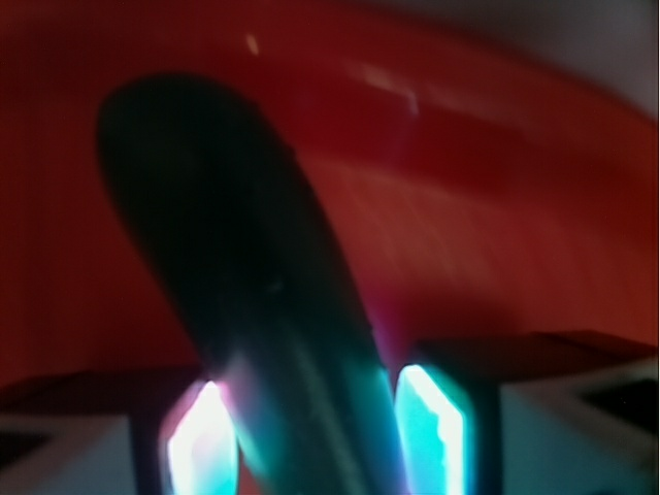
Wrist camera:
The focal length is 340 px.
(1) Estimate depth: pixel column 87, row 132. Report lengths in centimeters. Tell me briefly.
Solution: From the lens, pixel column 87, row 132 is about 7.6 cm away.
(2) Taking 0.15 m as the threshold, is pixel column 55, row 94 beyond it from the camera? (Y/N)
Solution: N
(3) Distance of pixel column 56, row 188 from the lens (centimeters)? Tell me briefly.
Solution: Pixel column 56, row 188 lies at roughly 7.7 cm from the camera.
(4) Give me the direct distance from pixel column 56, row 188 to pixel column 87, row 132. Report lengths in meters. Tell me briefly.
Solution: Taking depth into account, pixel column 56, row 188 and pixel column 87, row 132 are 0.015 m apart.
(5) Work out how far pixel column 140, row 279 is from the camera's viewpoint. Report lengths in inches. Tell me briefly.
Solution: Along the camera's viewing axis, pixel column 140, row 279 is 3.2 in out.
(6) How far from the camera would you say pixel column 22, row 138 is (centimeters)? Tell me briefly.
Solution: Pixel column 22, row 138 is at a depth of 7.5 cm.
